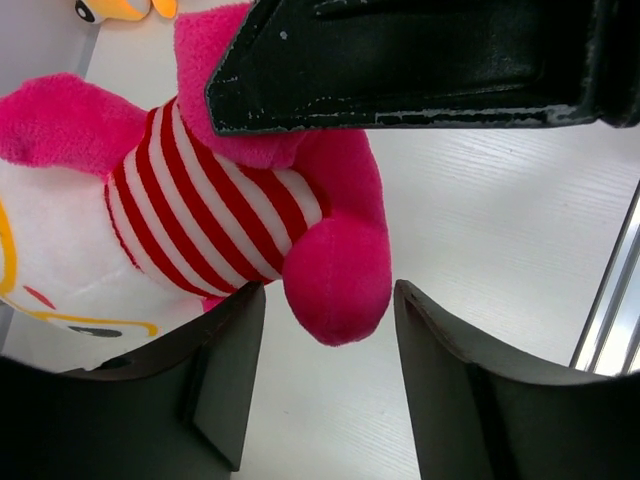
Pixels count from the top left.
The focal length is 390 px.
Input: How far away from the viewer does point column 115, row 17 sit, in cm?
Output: Around 51.2 cm.
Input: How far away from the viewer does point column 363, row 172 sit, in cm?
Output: Around 13.2 cm.
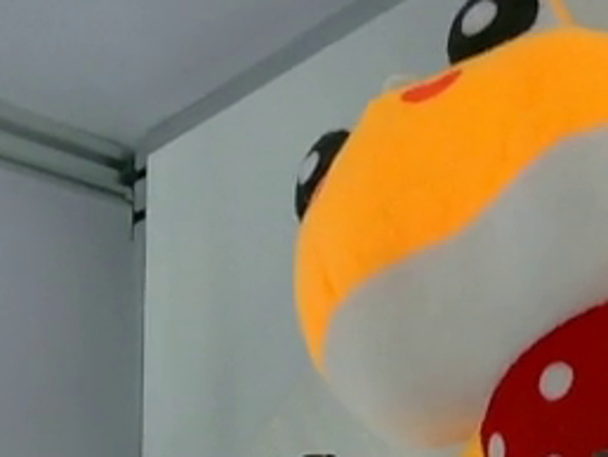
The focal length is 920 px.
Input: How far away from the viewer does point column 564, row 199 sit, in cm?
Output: Around 18.5 cm.
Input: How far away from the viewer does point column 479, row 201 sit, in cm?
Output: Around 19.0 cm.
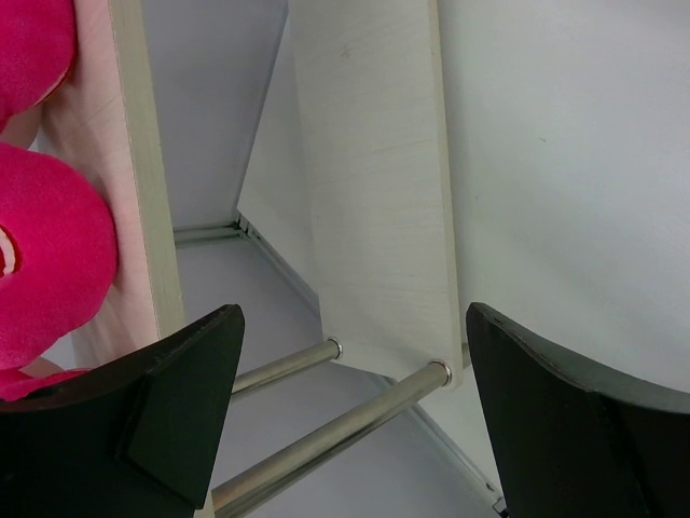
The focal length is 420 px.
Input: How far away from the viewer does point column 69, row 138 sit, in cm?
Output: Around 26.7 cm.
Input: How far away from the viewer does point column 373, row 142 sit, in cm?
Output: Around 45.7 cm.
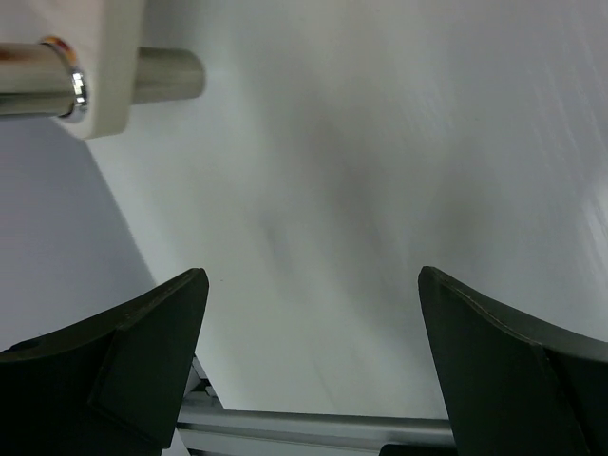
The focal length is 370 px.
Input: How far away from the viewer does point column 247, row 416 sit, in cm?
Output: Around 27.7 cm.
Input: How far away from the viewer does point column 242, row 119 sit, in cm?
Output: Around 18.3 cm.
